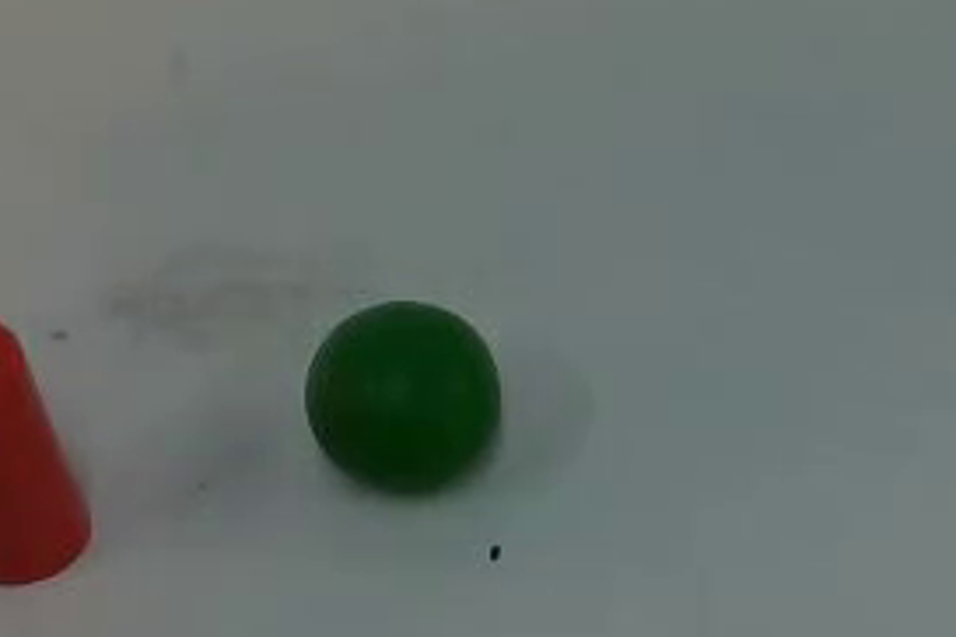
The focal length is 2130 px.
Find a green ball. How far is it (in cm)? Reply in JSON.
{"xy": [400, 390], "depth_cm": 47.4}
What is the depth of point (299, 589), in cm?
48.1
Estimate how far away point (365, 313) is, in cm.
49.0
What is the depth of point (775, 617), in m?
0.476
